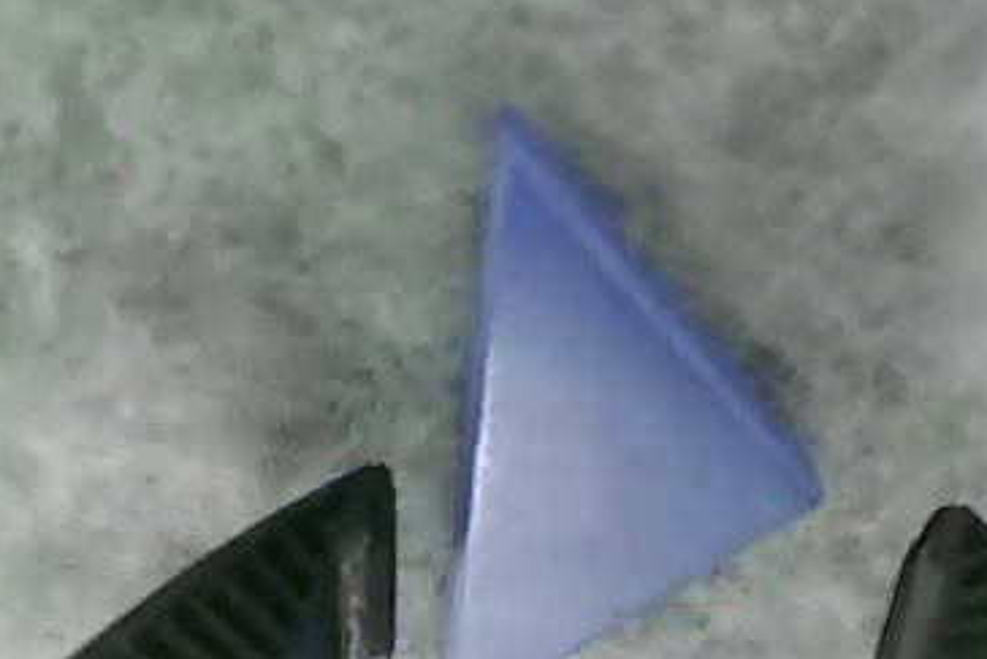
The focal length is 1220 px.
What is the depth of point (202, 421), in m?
0.122
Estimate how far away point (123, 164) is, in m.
0.109
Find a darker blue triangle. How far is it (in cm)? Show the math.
Pixel: (600, 437)
Opposite edges: (465, 416), (805, 448)
Size in pixels = sqrt((805 - 465)**2 + (448 - 416)**2) = 342 px
Physical size ~ 3.3 cm
Depth = focal length * physical size / size in pixels = 1220 * 3.3 / 342 = 11.8 cm
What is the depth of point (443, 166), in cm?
10.9
